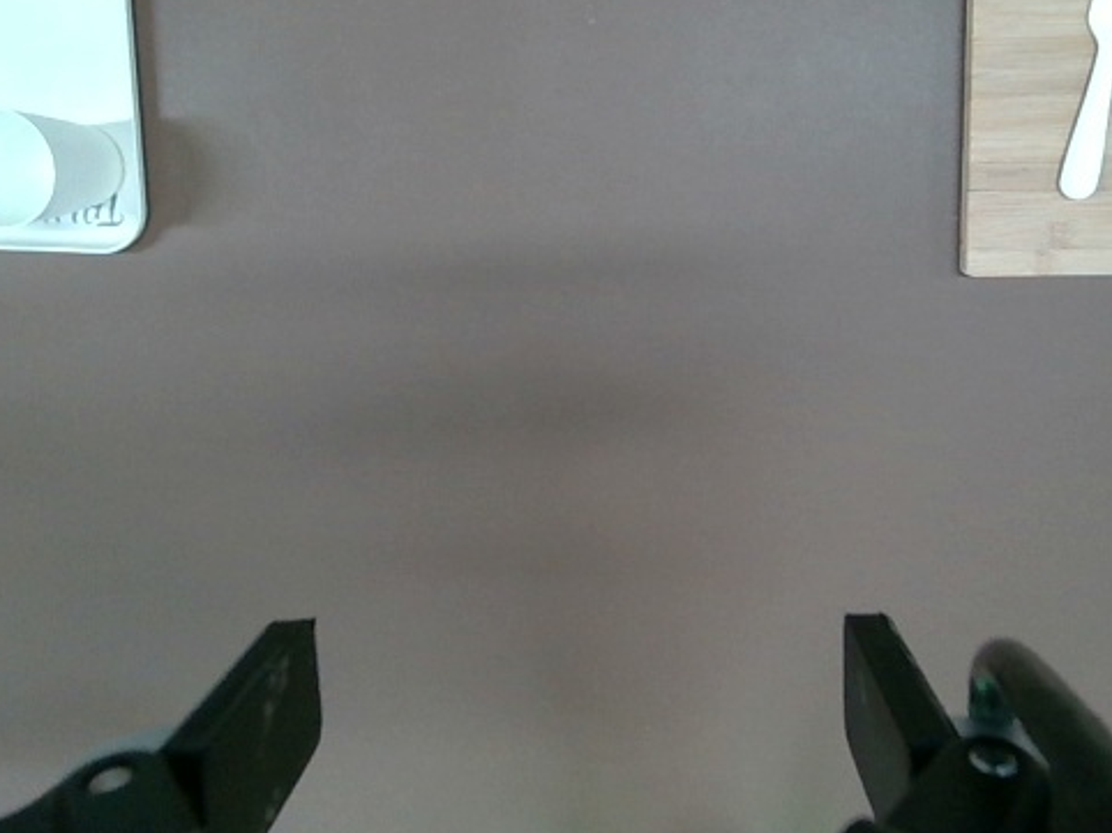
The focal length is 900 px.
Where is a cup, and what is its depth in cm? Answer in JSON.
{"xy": [17, 169], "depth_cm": 56.8}
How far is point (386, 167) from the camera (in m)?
0.61
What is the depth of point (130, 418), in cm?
66.9
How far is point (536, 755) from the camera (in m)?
0.68
